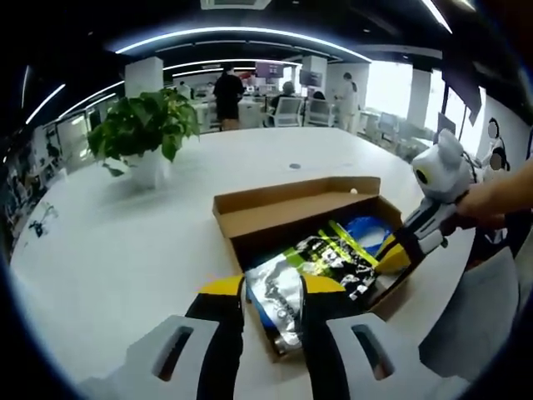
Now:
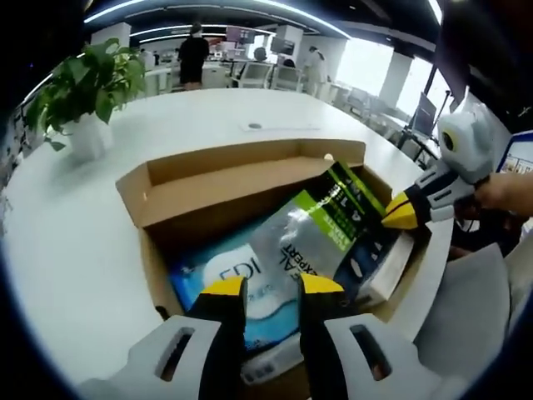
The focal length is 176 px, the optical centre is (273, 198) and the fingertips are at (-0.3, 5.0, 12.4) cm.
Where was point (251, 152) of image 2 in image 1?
[294, 189]
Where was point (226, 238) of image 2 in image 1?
[273, 253]
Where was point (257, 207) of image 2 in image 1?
[298, 229]
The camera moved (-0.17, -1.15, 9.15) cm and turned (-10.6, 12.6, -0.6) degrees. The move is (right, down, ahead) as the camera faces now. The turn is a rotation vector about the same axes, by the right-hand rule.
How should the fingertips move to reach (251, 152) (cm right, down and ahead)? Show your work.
Match in image 1: (294, 189)
Lens distortion: small
With the camera's turn undone = (294, 189) rotated by (10.6, -12.6, 0.6) degrees = (255, 156)
Shift in x = 255 - 251 = 4 px, too small to triangulate
Estimated depth ≈ 30.3 cm
Right of the camera ≈ -3.9 cm
Down from the camera ≈ -8.3 cm
Offset = (right, down, depth) - fingertips = (-3.9, -8.3, 30.3) - (-0.3, 5.0, 12.4) = (-3.6, -13.3, 17.9) cm
Between the fingers? no
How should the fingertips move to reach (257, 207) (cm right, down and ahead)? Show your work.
Match in image 1: (298, 229)
Lens distortion: too large to triangulate
Estimated depth ≈ 16.8 cm
Right of the camera = (x - centre x) * depth / focal length = (257 - 273) * 16.8 / 176 = -1.5 cm
Down from the camera = (y - centre y) * depth / focal length = (207 - 198) * 16.8 / 176 = 0.9 cm
Offset = (right, down, depth) - fingertips = (-1.5, 0.9, 16.8) - (-0.3, 5.0, 12.4) = (-1.2, -4.1, 4.4) cm
Between the fingers? no
